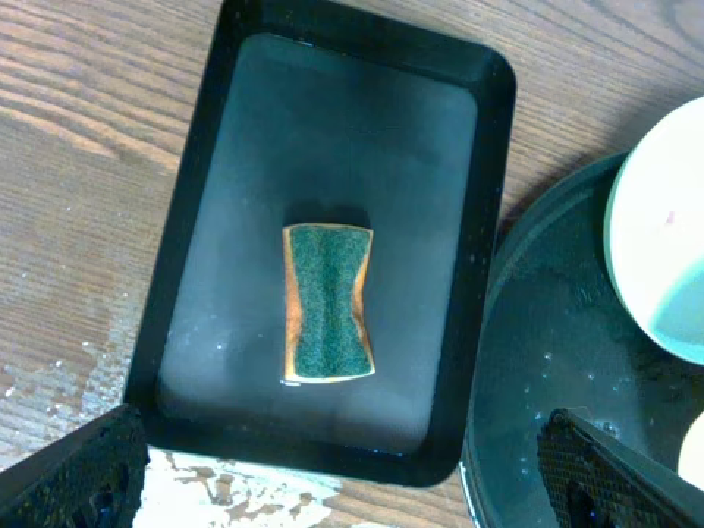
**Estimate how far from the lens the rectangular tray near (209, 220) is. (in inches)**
11.7 inches or so.

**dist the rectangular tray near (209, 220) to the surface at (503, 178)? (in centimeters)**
It comes to 18.6 centimeters.

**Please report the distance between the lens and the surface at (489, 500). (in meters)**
Approximately 0.303 meters.

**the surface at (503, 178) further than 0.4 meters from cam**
No

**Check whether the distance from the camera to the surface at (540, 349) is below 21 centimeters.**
No

